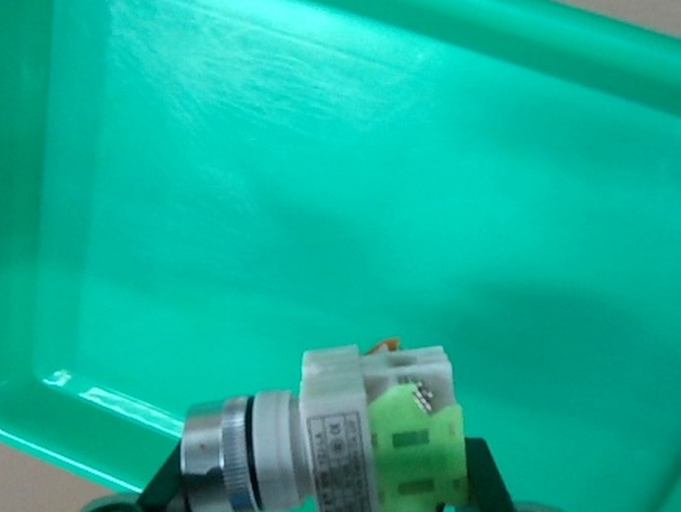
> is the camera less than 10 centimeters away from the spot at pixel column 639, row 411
nope
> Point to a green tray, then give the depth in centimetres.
column 415, row 187, 22.6 centimeters
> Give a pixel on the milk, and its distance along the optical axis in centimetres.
I can't spot any milk.
